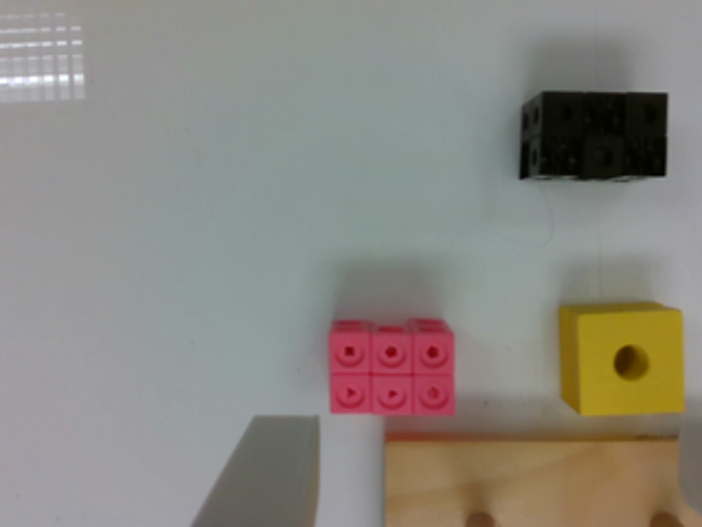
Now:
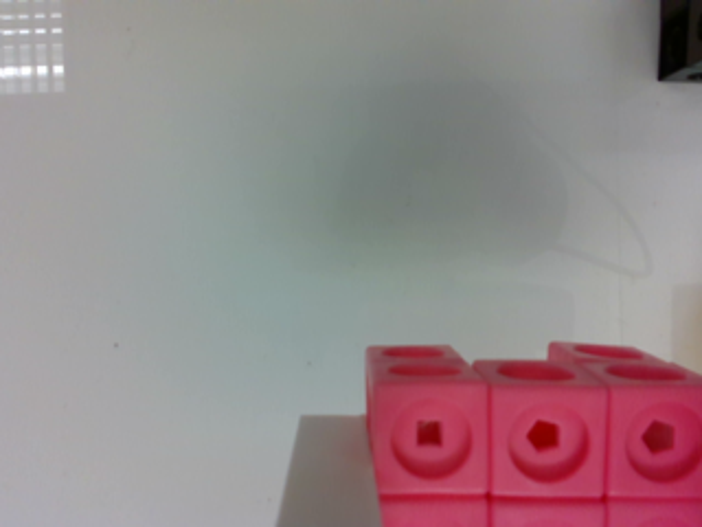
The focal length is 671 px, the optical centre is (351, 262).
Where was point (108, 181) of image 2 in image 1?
[186, 243]
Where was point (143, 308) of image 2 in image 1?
[208, 320]
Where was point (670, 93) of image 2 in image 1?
[528, 187]
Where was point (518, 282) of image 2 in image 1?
[437, 302]
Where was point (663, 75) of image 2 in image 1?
[522, 177]
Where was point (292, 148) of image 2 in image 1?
[298, 222]
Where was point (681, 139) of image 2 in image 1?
[535, 215]
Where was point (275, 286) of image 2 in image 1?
[288, 306]
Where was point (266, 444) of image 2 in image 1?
[283, 402]
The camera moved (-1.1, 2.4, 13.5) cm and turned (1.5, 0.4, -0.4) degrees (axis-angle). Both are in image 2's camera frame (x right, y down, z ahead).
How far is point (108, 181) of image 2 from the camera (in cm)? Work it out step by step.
In image 1: (186, 243)
Lens distortion: small
With the camera's turn undone = (186, 243) rotated by (-1.5, -0.4, 0.4) degrees = (181, 259)
Shift in y = 259 - 181 = 78 px
Pixels from centre = 259 - 262 = -3 px
Depth = (focal length * move down - pixels from centre * move ahead) / shift = (671 * 2.4 - (-3) * 13.5) / 78 = (1610.4 - (-40.5)) / 78 = 1650.9 / 78 = 21.2 cm
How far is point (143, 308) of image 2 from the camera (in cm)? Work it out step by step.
In image 1: (208, 320)
Lens distortion: small
With the camera's turn undone = (208, 320) rotated by (-1.5, -0.4, 0.4) degrees = (202, 337)
Shift in x = 202 - 143 = 59 px
Pixels from centre = 202 - 351 = -149 px
Depth = (focal length * move right - pixels from centre * move ahead) / shift = (671 * (-1.1) - (-149) * 13.5) / 59 = (-738.1 - (-2011.5)) / 59 = 1273.4 / 59 = 21.6 cm
